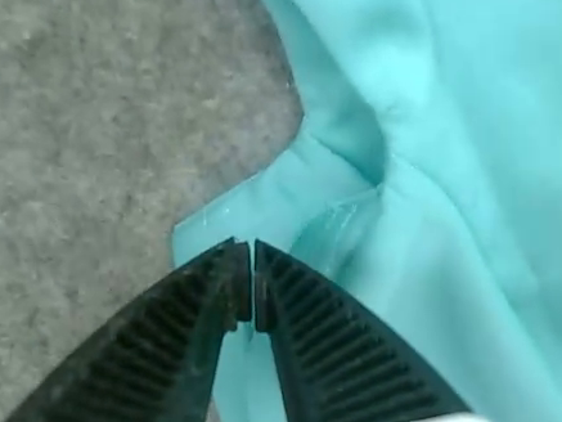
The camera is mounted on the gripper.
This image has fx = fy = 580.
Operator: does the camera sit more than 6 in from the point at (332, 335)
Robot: No.
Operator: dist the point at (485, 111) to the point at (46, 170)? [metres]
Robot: Approx. 0.107 m.
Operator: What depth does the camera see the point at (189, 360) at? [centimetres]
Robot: Approx. 9.6 cm.
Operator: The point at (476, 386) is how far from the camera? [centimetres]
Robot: Approx. 16.0 cm.
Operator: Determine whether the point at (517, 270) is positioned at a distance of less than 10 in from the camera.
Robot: Yes.
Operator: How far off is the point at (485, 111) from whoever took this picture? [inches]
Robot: Approx. 5.5 in.
